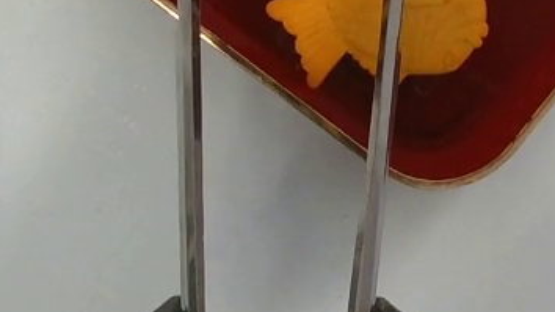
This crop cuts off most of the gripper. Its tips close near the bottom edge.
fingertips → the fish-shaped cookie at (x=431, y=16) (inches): 3.7
